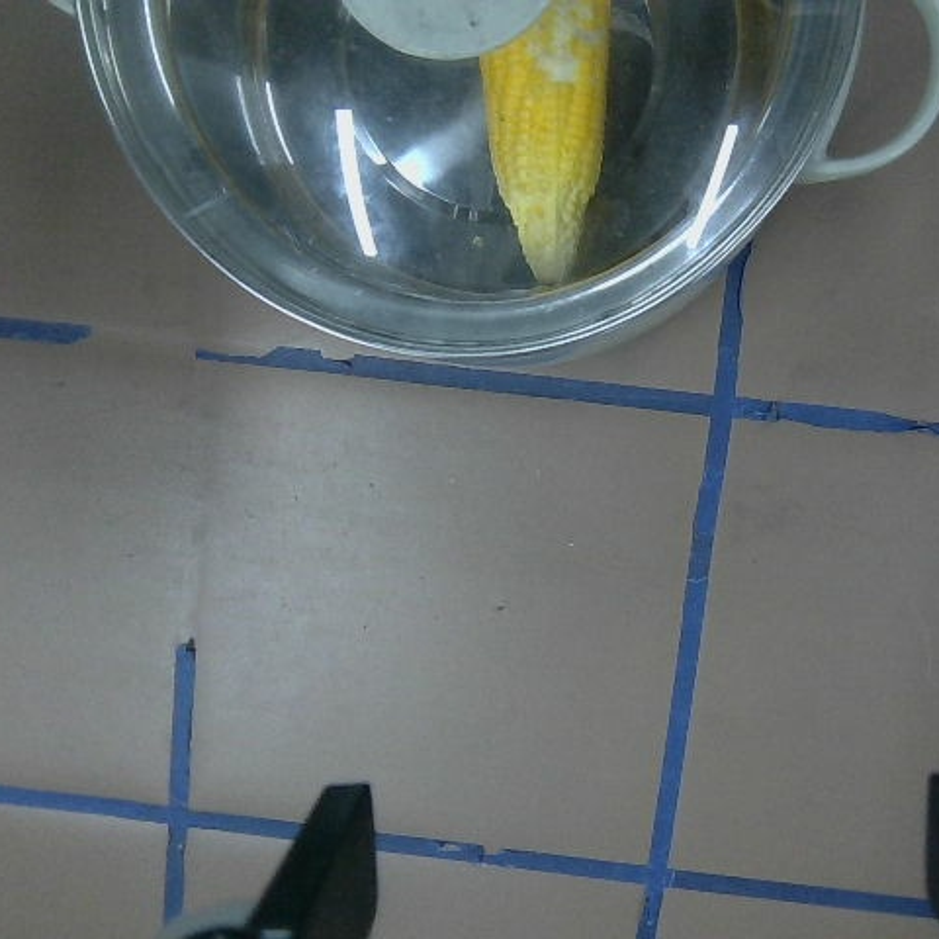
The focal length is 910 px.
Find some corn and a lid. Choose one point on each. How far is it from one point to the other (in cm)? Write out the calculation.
Corn: at (544, 83), depth ≈ 31.9 cm
Lid: at (523, 196), depth ≈ 33.2 cm
Difference in the image plane ≈ 3.7 cm
Depth difference = 33.2 − 31.9 = 1.3 cm
Total distance = √(difference in the image plane² + depth difference²) = √(3.7² + 1.3²) = 3.9 cm
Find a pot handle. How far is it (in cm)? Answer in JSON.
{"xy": [822, 167], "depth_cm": 29.3}
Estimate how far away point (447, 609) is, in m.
0.438
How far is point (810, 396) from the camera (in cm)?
41.8
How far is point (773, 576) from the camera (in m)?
0.430
